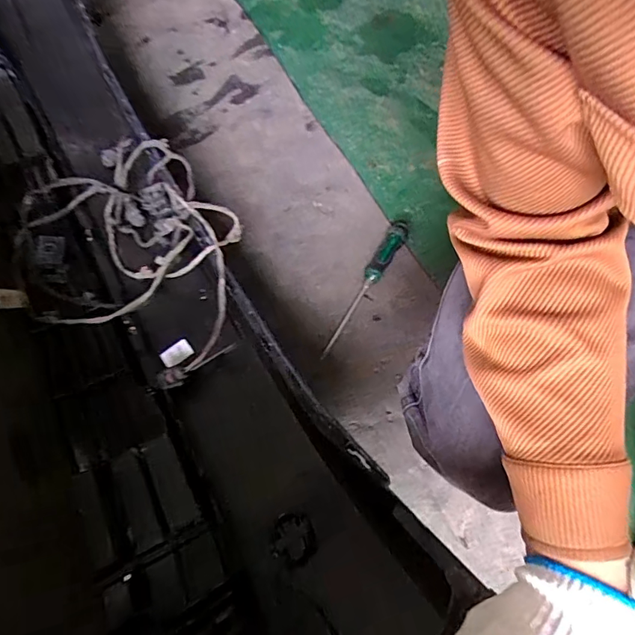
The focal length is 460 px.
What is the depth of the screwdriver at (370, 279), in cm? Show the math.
Edges: (404, 219), (324, 357)
Physical size across the line of sight ≈ 25.3 cm
Size in the image = √((404 − 324)² + (357 − 219)²) = 160 px
Distance = focal length × physical size / size in the image = 460 × 25.3 / 160 = 72.7 cm
